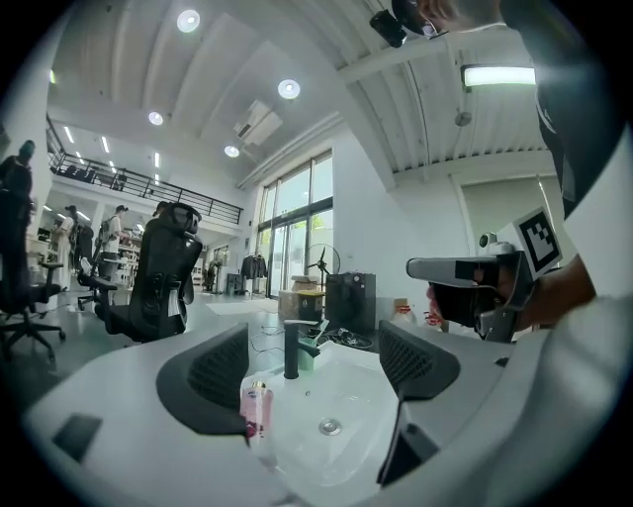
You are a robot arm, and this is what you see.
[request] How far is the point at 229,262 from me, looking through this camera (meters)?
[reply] About 6.008 meters from the camera.
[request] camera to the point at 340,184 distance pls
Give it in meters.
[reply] Depth: 3.334 meters.
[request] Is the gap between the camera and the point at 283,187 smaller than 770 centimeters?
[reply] yes
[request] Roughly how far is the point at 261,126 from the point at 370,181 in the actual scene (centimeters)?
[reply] It's about 380.7 centimeters.
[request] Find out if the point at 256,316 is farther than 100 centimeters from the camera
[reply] yes
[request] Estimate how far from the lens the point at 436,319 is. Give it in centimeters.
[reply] 143.8 centimeters.
